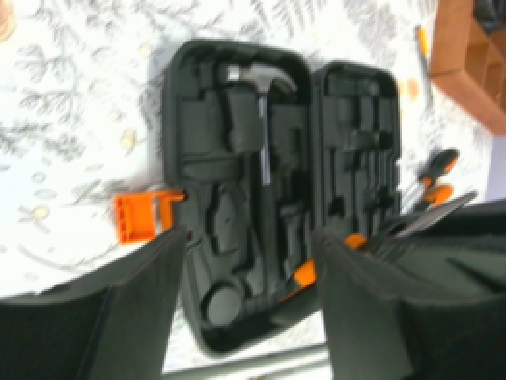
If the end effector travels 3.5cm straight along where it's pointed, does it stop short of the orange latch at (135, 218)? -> yes
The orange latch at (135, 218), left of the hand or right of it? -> left
